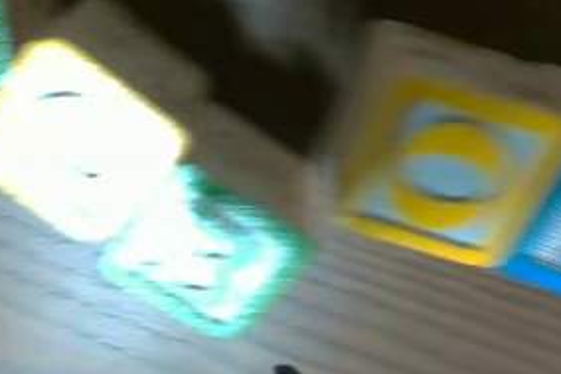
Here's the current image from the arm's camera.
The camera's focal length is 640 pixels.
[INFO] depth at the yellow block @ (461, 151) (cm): 10.0
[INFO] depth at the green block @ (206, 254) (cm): 11.5
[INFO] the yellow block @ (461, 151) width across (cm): 3.1
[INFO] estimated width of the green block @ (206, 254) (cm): 2.9
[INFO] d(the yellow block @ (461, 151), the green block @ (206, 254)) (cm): 4.6
